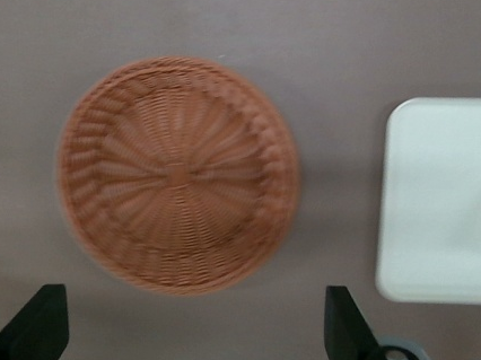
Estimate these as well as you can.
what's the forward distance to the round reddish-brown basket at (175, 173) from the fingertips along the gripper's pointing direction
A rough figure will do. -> Around 40 cm
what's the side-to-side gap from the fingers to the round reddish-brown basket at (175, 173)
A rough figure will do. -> 6 cm to the left
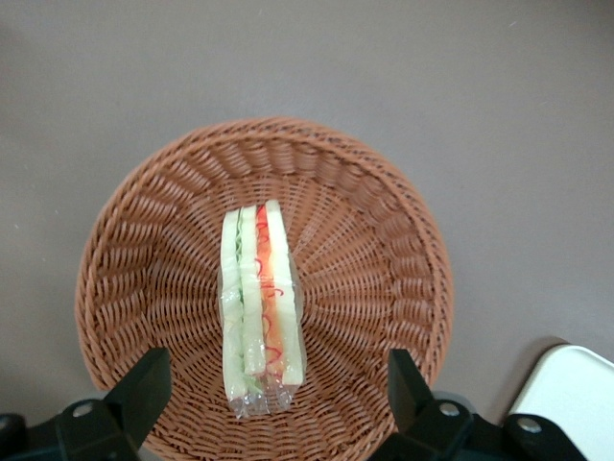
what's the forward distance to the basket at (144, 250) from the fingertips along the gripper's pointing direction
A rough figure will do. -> Around 15 cm
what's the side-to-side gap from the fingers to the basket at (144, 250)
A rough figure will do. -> 13 cm to the left
